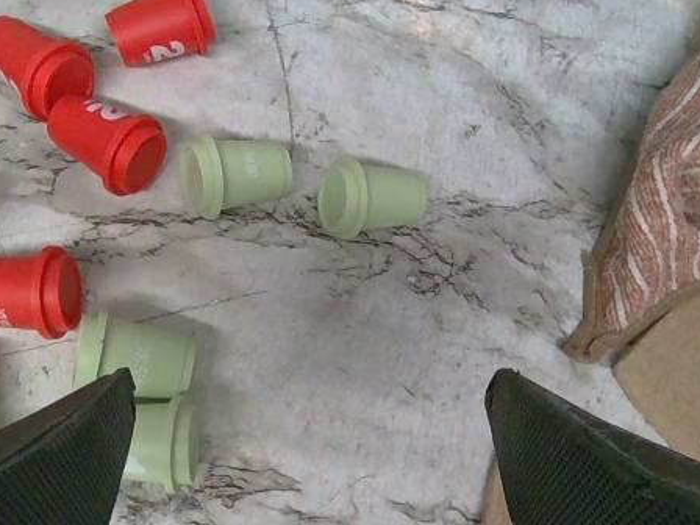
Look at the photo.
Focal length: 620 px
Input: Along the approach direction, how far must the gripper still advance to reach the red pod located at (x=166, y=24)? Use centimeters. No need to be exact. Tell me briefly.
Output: Still 19 centimetres.
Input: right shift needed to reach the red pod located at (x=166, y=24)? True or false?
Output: False
